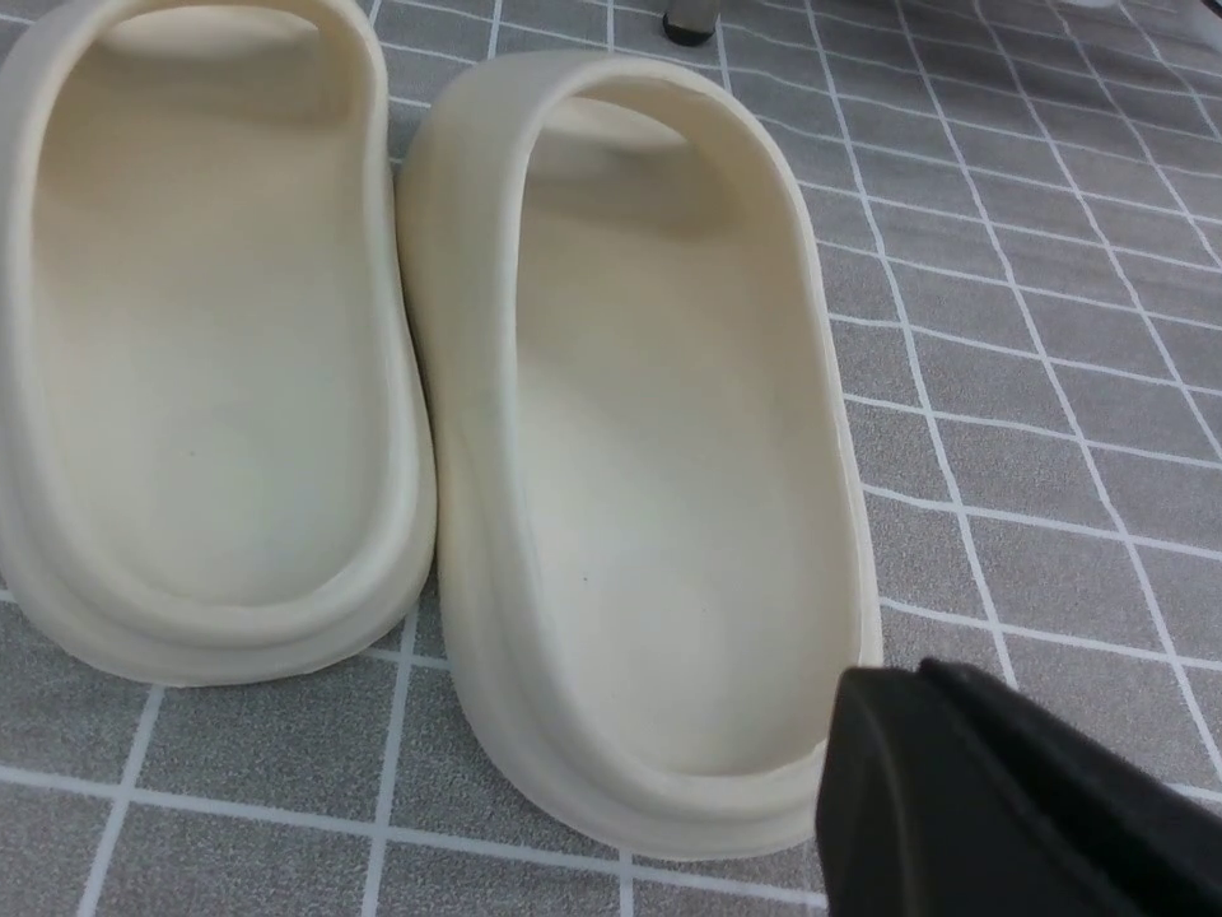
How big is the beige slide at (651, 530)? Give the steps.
Physical size ≈ 18.1 cm
Edges: (599, 53), (687, 861)
Apparent size = √((687 − 599)² + (861 − 53)²) = 813 px
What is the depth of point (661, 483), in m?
0.278
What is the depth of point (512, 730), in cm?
22.3
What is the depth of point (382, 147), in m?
0.297
